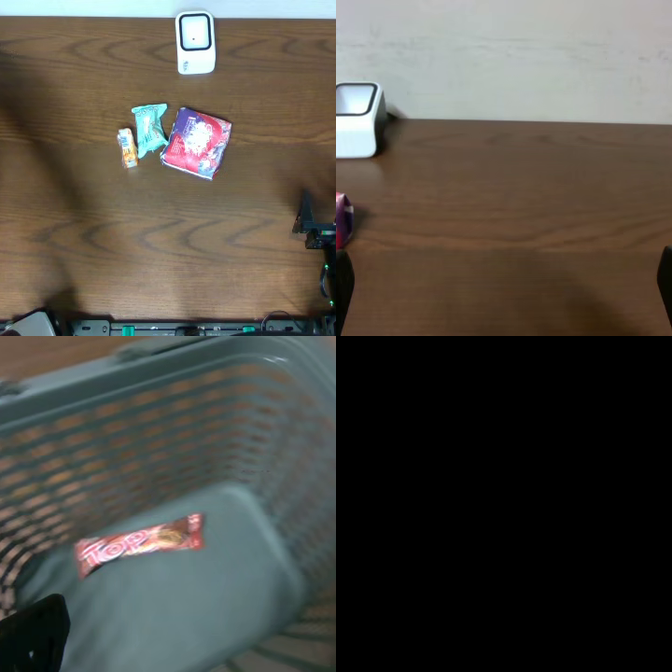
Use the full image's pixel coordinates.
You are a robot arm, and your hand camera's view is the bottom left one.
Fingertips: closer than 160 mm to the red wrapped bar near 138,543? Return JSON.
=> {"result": false}
